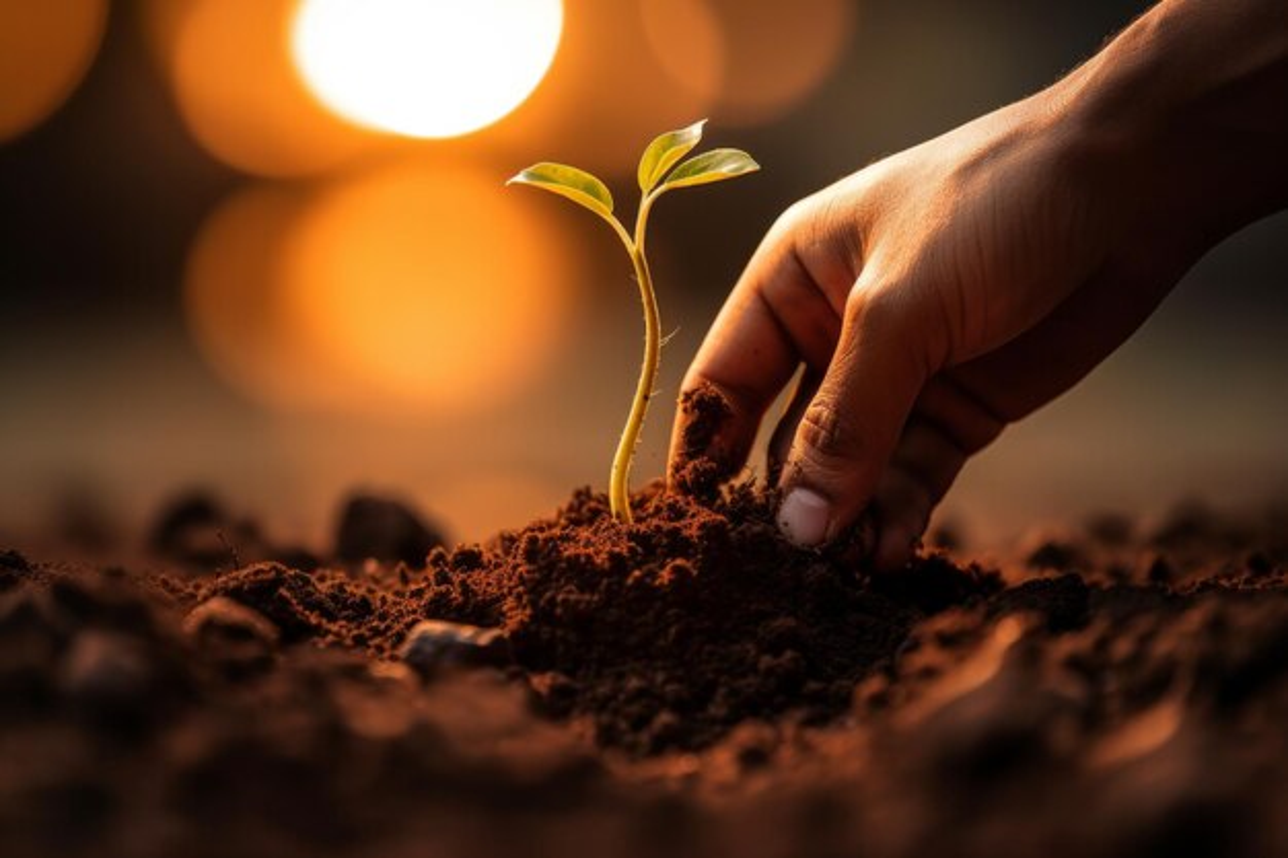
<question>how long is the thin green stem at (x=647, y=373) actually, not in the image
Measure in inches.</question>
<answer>3 inches.</answer>
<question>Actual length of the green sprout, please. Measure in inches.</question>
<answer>4 inches.</answer>
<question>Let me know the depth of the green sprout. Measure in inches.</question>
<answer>18 inches.</answer>
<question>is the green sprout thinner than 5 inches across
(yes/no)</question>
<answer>Yes.</answer>
